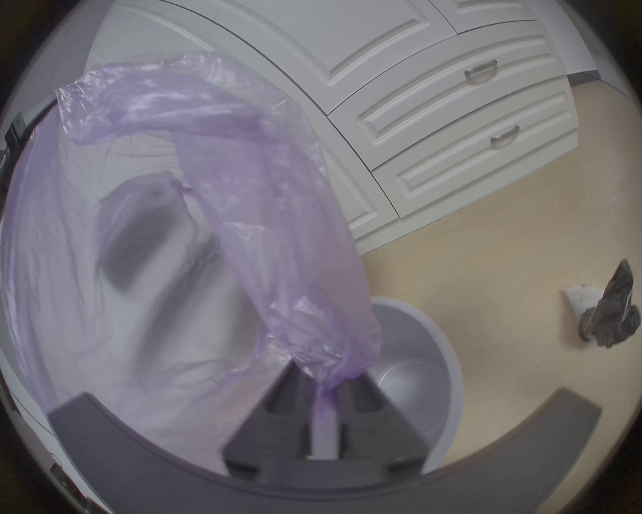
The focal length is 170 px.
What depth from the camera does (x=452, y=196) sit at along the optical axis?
43.2cm

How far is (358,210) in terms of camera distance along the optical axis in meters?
0.528

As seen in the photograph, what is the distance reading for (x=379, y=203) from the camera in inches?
19.58

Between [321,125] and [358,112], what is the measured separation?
0.097 m

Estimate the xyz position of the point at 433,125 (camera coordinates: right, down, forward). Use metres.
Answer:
(0.270, -0.317, 0.305)

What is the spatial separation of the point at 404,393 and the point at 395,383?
3.0cm

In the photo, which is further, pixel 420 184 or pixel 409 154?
pixel 420 184

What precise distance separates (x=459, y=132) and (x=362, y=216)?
369 mm

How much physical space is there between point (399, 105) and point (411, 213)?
12.38 inches

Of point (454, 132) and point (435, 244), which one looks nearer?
point (454, 132)

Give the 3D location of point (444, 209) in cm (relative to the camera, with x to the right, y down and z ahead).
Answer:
(39.5, -15.2, 47.0)

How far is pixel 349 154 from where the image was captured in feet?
1.346

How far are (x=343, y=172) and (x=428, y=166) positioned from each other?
235mm

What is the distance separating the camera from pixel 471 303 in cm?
29.7

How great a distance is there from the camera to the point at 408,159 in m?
0.385

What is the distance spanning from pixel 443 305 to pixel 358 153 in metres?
0.427

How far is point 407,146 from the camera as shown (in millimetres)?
362

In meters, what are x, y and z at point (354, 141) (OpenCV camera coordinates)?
(0.085, -0.290, 0.381)

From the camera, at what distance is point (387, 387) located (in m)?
0.306

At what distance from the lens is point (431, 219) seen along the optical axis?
19.85 inches
